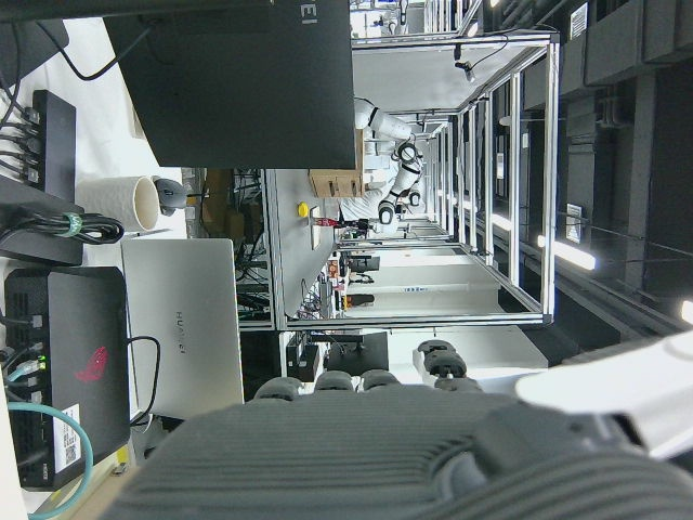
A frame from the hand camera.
closer to viewer the surface at x=667, y=382 vs the surface at x=252, y=113 ... the surface at x=667, y=382
viewer distance to the surface at x=68, y=167 ... 688 mm
the surface at x=140, y=449 z-depth ... 878 mm
true distance the surface at x=140, y=449 to the surface at x=498, y=465 ... 938 mm
